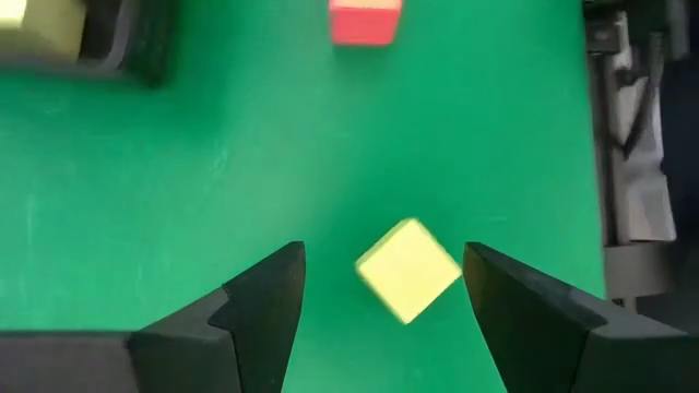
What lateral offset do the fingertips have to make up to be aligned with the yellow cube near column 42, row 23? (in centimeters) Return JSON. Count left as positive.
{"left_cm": 14.5}
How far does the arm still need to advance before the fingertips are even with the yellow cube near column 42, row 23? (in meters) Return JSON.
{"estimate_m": 0.072}
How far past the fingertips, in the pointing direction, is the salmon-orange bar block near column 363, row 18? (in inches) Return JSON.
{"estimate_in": 3.0}
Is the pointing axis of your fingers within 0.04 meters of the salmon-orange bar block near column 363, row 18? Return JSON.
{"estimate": false}
